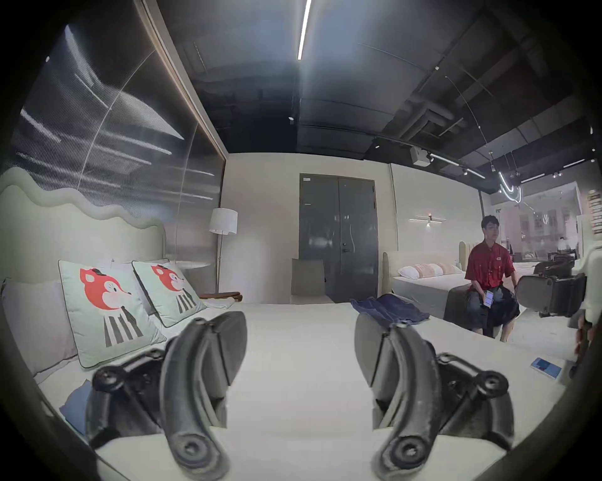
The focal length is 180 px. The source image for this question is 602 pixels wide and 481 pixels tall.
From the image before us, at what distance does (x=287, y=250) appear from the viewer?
9.438 feet

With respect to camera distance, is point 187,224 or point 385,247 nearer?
point 187,224

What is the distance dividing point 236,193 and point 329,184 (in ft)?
5.336

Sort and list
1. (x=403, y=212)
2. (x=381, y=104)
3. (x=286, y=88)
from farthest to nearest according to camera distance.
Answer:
1. (x=403, y=212)
2. (x=286, y=88)
3. (x=381, y=104)

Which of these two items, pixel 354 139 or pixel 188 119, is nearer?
pixel 188 119

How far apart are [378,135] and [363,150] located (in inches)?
20.73

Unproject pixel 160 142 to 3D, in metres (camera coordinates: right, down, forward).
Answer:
(-1.278, -0.898, 1.130)

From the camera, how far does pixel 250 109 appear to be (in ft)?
9.118

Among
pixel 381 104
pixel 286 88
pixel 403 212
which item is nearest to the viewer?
pixel 381 104

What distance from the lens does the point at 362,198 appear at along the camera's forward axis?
3105 millimetres

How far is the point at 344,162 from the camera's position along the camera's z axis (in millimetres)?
3136

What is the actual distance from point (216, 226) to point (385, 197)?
296.5 centimetres

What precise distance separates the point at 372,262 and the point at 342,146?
2.132 m

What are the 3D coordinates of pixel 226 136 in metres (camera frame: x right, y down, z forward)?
(-1.484, -2.102, 2.981)

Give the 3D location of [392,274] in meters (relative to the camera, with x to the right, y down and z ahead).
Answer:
(1.556, 0.567, 2.763)

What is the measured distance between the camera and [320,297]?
1.848 meters

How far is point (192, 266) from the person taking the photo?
1.943 meters

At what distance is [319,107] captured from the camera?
1.915 meters

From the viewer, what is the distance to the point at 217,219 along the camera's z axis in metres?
2.050

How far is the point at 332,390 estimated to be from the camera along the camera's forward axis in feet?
1.212

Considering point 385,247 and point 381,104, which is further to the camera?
point 385,247

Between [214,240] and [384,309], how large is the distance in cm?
256.8

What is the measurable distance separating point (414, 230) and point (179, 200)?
388.6cm
